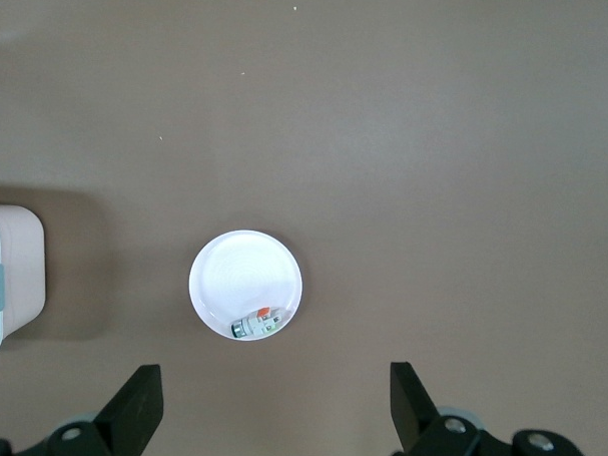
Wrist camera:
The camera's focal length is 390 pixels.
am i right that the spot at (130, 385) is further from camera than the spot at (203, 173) No.
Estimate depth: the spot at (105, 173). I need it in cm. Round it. 63
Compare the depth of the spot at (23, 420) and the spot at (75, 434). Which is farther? spot at (23, 420)
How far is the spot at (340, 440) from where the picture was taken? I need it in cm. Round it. 68
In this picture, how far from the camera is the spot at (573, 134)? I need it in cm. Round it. 62
